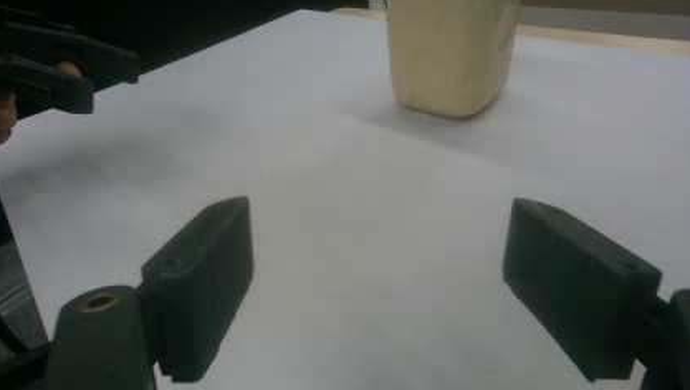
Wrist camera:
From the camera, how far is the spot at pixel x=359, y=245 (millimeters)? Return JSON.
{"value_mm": 213}

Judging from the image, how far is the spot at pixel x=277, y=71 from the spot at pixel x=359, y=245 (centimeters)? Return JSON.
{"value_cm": 30.2}

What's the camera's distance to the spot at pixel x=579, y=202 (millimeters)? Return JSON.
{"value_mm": 213}

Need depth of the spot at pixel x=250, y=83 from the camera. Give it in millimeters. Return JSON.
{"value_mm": 423}

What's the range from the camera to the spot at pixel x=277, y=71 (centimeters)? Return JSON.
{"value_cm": 43.8}

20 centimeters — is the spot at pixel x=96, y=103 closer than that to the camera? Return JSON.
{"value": false}

